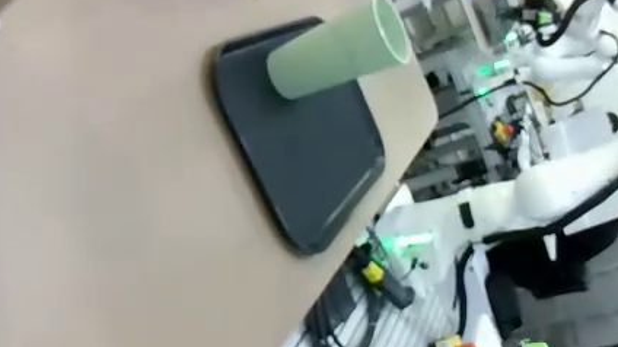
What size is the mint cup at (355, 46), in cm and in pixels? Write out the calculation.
Real size ≈ 17.4 cm
Opposite edges: (274, 87), (402, 23)
Apparent size = √((402 − 274)² + (87 − 23)²) = 143 px
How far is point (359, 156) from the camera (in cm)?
78.7
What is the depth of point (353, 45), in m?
0.573
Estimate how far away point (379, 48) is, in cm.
56.4
